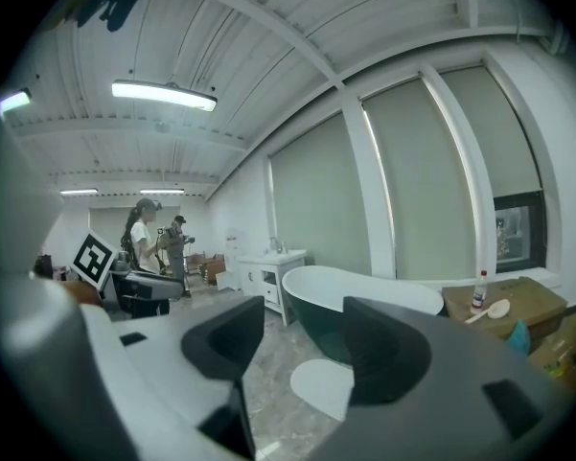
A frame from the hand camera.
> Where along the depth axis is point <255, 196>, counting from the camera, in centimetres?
~269 centimetres
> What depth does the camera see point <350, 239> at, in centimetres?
~156 centimetres
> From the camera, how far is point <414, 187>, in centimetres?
~104 centimetres
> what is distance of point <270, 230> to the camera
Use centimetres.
~247 centimetres
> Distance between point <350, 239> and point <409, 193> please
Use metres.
~0.79 metres
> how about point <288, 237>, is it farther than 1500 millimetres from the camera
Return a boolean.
true
